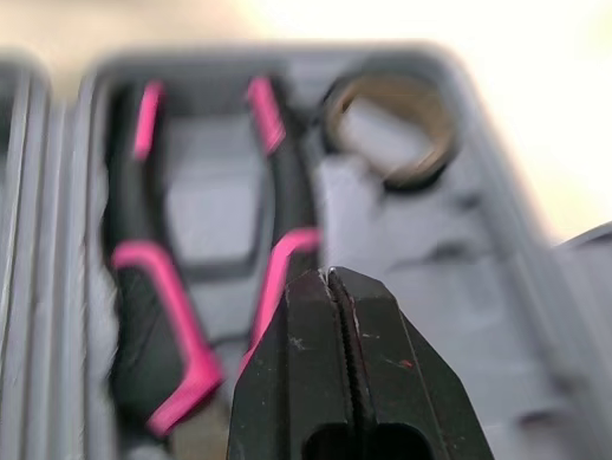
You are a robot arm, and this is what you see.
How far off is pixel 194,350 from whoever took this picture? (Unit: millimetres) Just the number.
100
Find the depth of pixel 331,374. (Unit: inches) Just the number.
2.4
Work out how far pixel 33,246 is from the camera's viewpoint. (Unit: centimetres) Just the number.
10.5
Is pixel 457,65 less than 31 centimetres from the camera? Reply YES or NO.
YES
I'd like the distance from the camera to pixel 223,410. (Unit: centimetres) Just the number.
10.0
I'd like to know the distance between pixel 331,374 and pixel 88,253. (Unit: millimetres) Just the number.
78
